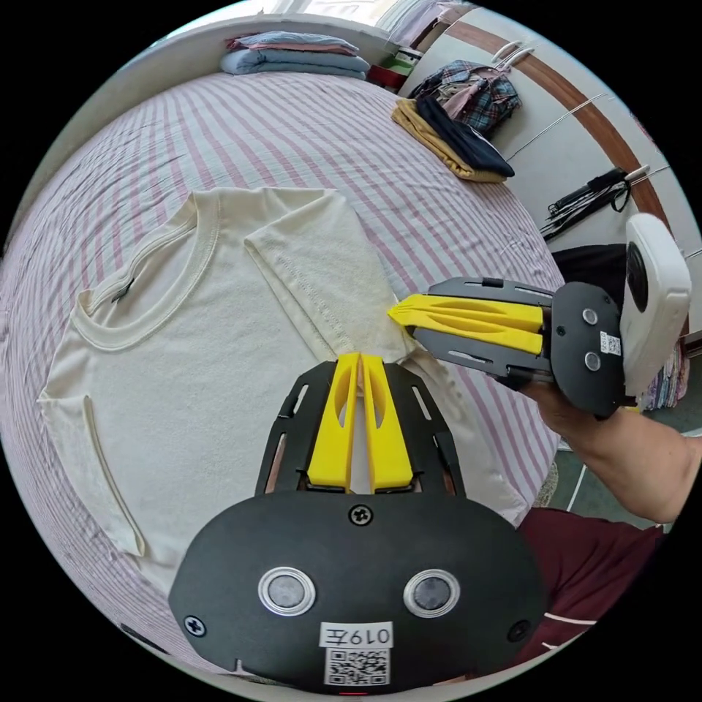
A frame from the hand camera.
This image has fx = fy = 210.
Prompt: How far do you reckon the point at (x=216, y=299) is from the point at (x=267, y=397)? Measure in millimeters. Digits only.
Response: 112

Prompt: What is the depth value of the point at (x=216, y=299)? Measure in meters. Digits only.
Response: 0.176

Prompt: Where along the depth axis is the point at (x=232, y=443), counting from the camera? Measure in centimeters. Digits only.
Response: 16.5

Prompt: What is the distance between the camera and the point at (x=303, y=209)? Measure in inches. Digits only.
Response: 8.5

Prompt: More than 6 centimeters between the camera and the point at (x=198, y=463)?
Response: yes

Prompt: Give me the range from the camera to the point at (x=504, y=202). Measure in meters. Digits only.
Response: 0.445

